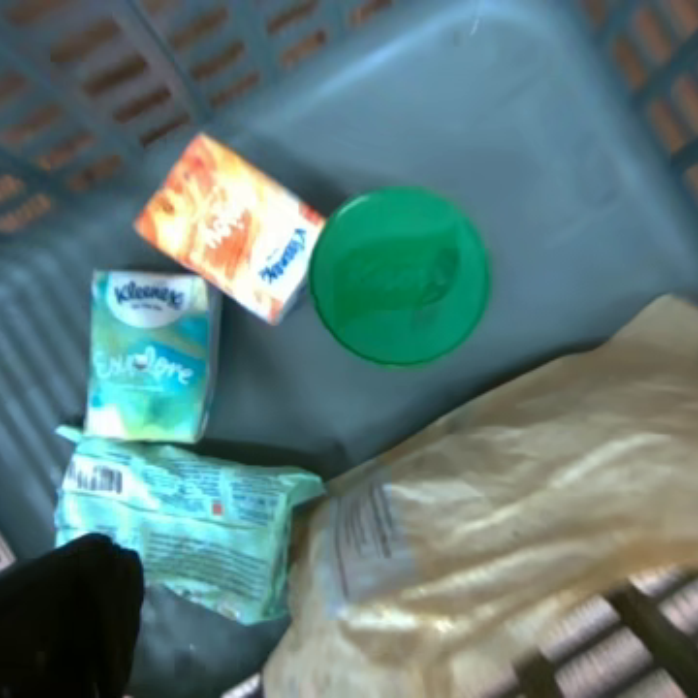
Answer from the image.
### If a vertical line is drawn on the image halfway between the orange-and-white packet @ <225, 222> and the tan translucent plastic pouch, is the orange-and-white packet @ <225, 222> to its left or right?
left

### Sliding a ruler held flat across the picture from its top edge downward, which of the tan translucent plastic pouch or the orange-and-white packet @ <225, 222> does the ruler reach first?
the orange-and-white packet

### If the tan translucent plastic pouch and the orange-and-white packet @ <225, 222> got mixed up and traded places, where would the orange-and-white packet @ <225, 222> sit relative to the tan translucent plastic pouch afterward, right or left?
right

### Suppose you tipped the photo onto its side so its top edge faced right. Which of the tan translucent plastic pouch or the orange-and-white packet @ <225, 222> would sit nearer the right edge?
the orange-and-white packet

